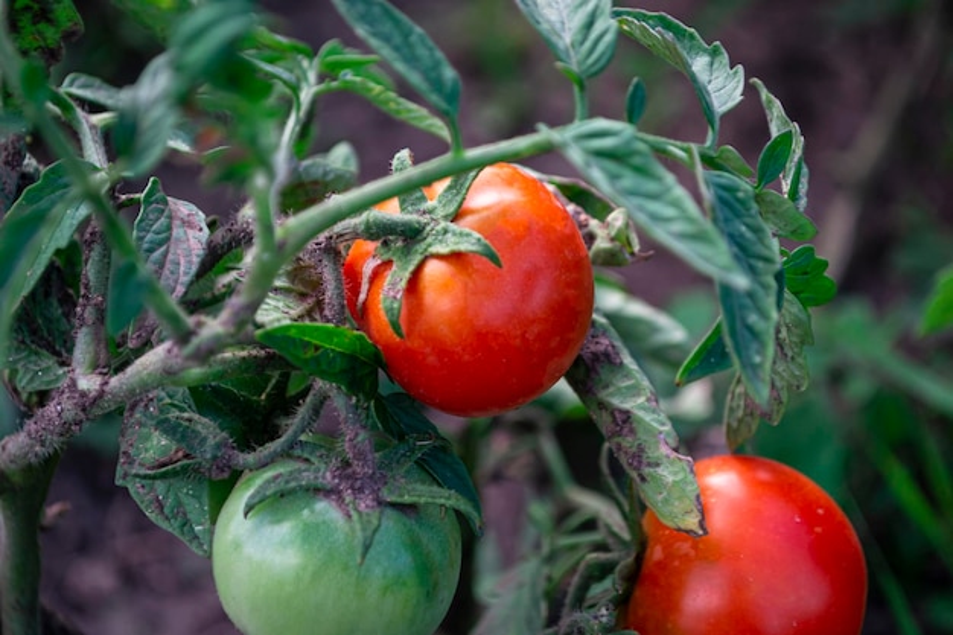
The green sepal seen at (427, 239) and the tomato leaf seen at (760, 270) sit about 8.8 cm from each other.
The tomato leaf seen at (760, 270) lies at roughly 36.3 cm from the camera.
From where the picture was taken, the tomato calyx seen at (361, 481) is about 40.4 cm away.
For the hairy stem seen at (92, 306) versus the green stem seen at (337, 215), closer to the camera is the green stem.
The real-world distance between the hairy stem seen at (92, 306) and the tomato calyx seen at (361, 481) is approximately 8.8 cm.
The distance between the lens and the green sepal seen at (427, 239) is 40.0 cm.
